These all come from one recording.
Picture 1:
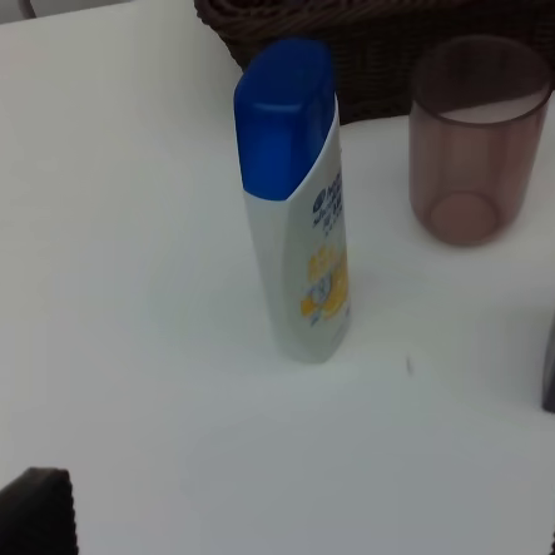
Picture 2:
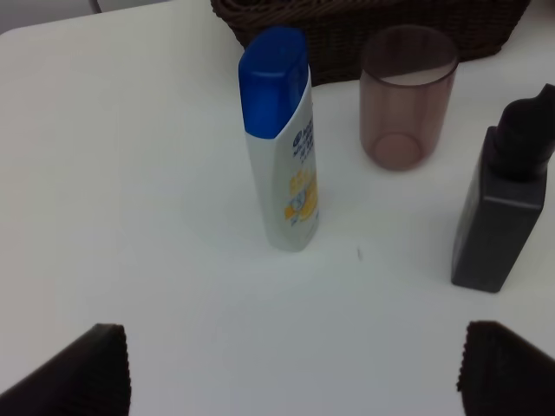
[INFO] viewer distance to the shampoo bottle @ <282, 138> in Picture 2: 13 in
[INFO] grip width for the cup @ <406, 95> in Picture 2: 3 in
